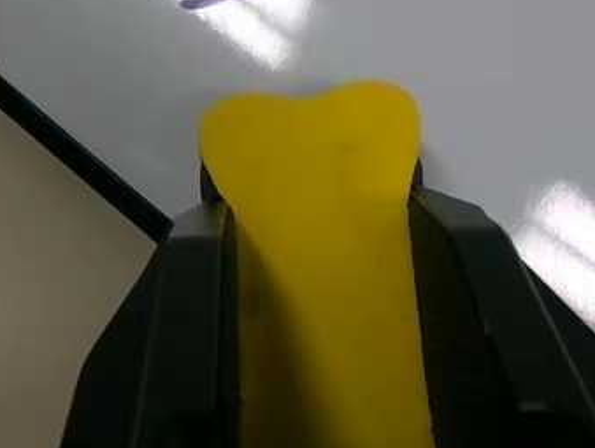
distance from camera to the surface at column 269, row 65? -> Approximately 4.6 inches.
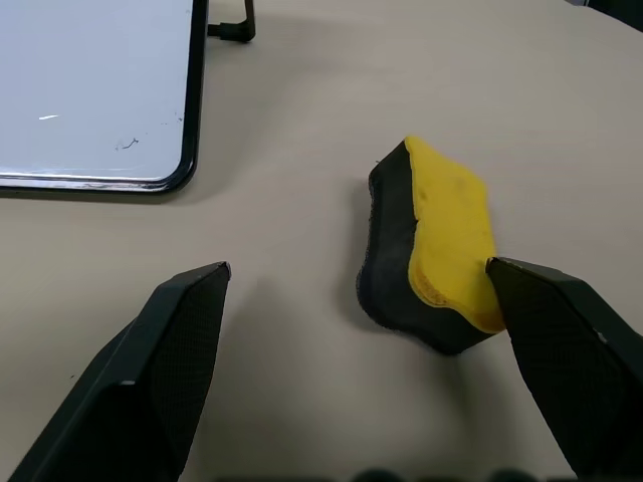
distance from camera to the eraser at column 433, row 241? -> Approximately 4.2 inches.
